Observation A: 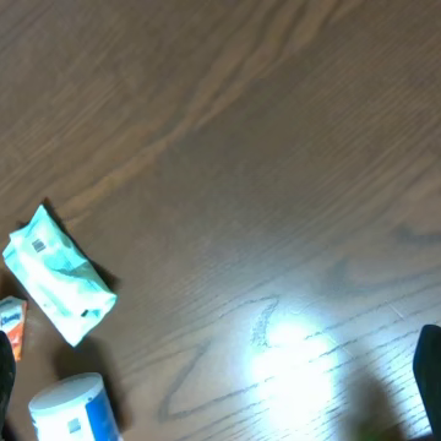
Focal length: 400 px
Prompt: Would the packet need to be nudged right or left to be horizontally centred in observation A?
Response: Right.

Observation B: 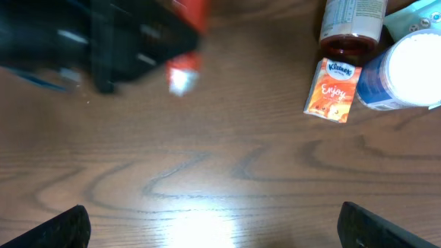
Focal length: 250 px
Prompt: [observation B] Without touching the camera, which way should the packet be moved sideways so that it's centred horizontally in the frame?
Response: Left.

